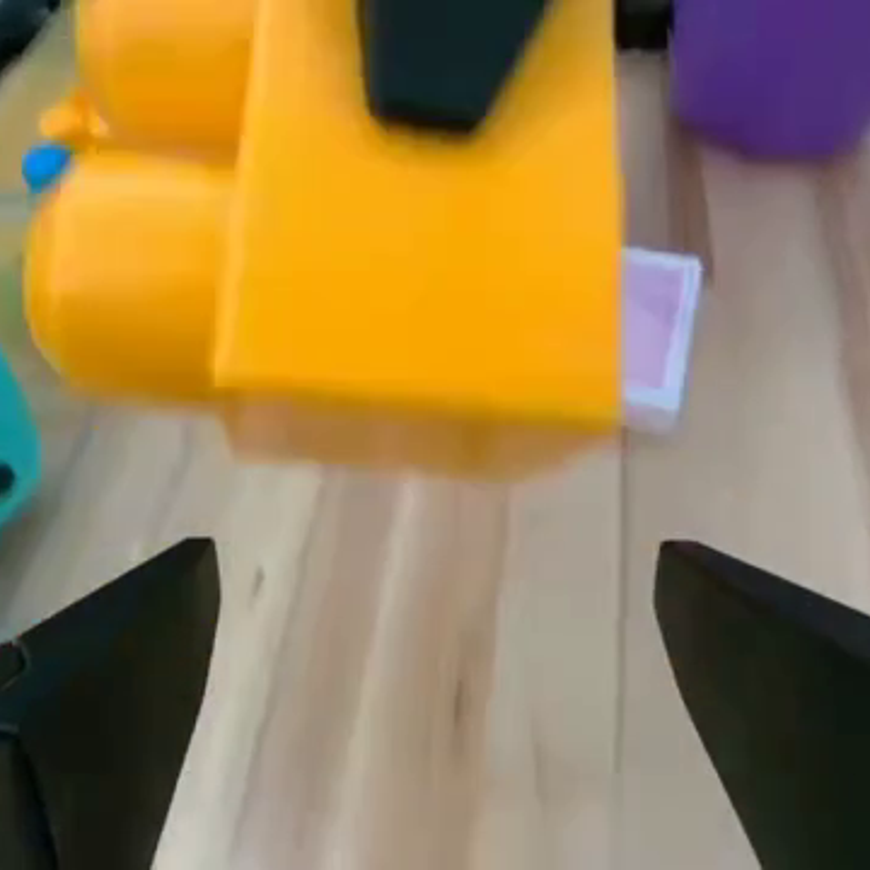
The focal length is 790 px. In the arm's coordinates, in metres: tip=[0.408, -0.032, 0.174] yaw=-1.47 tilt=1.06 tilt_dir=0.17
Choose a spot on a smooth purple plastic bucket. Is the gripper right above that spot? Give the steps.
Smooth purple plastic bucket: pixel (791, 68)
Spot straight below the gripper: (447, 579)
Offset right in the picture ≈ 0.179 m
Offset up in the picture ≈ 0.319 m
Picture right, in the arm's axes = (cos(yaw), sin(yaw)) = (cos(-1.47), sin(-1.47)) = (0.101, -0.995)
Picture up, in the arm's axes = (-sin(yaw), cos(yaw)) = (0.995, 0.101)
Move = offset right × picture right + offset up × picture up = 0.179 × (0.101, -0.995) + 0.319 × (0.995, 0.101) = (0.335, -0.146) m
New position = tip + move = (0.408, -0.032) + (0.335, -0.146) = (0.743, -0.178) m
Distance to move = √(0.335² + (-0.146)²) = 0.365 m
Lined up (within 0.02 m)? 0.365 ≥ 0.02, so no
